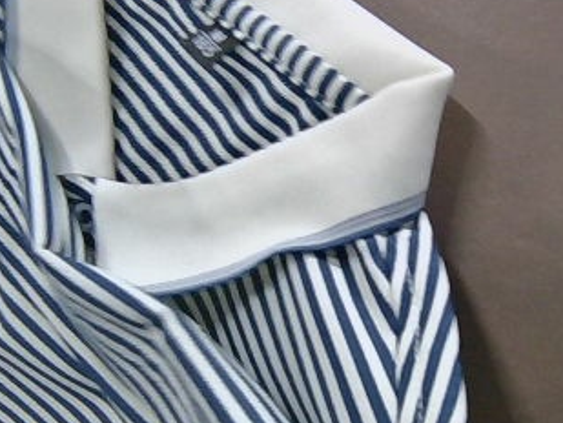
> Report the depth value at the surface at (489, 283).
About 22.8 centimetres.
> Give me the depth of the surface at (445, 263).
About 23.5 centimetres.
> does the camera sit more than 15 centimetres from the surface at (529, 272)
Yes.
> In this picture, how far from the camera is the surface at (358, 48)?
About 22.5 centimetres.
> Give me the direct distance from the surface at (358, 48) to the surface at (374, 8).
About 3.6 centimetres.
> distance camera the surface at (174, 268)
About 23.4 centimetres.
